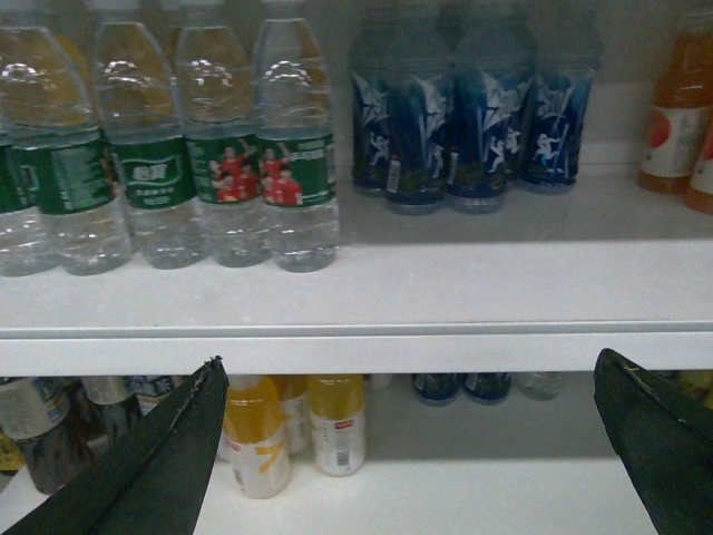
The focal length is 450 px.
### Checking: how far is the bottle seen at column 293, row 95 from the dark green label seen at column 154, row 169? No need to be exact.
5 inches

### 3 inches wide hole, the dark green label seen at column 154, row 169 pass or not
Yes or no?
yes

